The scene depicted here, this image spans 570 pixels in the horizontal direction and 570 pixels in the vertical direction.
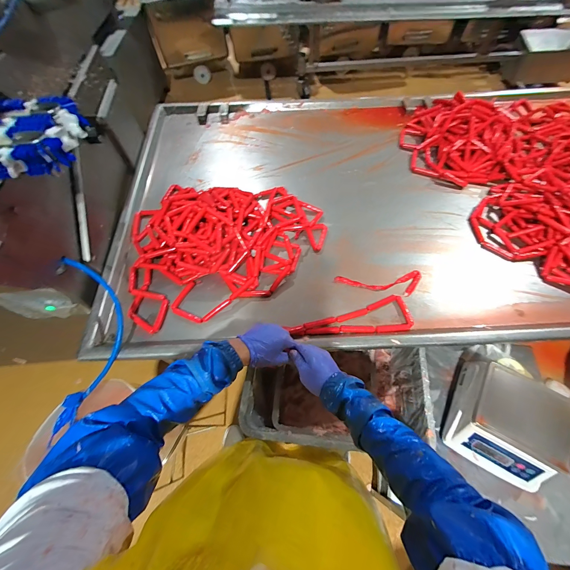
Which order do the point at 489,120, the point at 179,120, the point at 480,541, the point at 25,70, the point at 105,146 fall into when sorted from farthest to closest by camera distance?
the point at 179,120, the point at 489,120, the point at 105,146, the point at 25,70, the point at 480,541

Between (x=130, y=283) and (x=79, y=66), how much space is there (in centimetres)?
67.2

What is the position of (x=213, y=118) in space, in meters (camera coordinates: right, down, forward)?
(-0.317, -0.744, 1.247)

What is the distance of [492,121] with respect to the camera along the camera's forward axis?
105.7cm

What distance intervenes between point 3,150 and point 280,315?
26.47 inches

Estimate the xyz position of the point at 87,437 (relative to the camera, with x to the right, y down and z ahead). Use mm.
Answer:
(-261, 202, 370)

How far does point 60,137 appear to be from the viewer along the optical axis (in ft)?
1.756

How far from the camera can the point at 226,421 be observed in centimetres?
143.3

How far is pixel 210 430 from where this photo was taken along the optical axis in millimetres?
1399

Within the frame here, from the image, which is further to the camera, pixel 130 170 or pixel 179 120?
pixel 179 120

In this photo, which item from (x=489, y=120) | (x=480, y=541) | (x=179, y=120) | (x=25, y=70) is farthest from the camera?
(x=179, y=120)

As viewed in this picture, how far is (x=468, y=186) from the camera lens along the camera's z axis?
3.445 ft

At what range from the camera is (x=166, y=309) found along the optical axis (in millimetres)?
808

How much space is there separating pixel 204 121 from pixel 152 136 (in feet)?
0.774

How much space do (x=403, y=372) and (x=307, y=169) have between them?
33.34 inches

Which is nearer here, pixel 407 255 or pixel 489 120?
pixel 407 255

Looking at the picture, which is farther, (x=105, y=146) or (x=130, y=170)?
(x=130, y=170)

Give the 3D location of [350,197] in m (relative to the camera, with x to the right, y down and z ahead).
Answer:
(0.238, -0.320, 1.009)

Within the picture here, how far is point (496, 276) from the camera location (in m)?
0.858

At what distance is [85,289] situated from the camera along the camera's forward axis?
32.32 inches

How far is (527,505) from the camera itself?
0.700 metres

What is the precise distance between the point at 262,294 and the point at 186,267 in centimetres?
24.8

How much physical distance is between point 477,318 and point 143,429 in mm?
852
